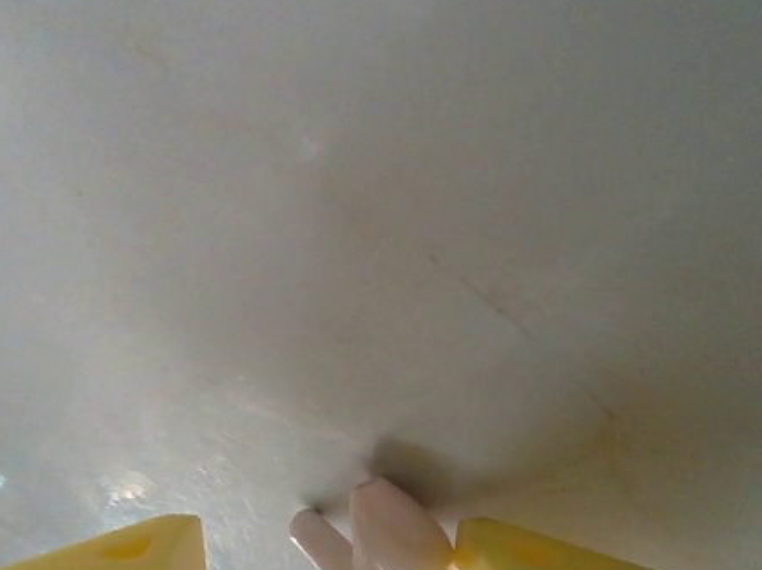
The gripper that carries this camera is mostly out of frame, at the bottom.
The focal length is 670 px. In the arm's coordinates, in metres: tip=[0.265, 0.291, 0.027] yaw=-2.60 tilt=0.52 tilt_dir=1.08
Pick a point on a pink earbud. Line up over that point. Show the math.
Pink earbud: pixel (398, 553)
Spot straight below the gripper: (340, 527)
Error right in the picture ≈ 0.009 m
Error up in the picture ≈ 0.002 m
Picture right, in the arm's axes = (cos(yaw), sin(yaw)) = (cos(-2.60), sin(-2.60)) = (-0.857, -0.516)
Picture up, in the arm's axes = (-sin(yaw), cos(yaw)) = (0.516, -0.857)
Move = error right × picture right + error up × picture up = 0.009 × (-0.857, -0.516) + 0.002 × (0.516, -0.857) = (-0.007, -0.006) m
New position = tip + move = (0.265, 0.291) + (-0.007, -0.006) = (0.258, 0.285) m
Distance to move = √((-0.007)² + (-0.006)²) = 0.009 m
Lined up before the move (within 0.02 m)? 0.009 < 0.02, so yes
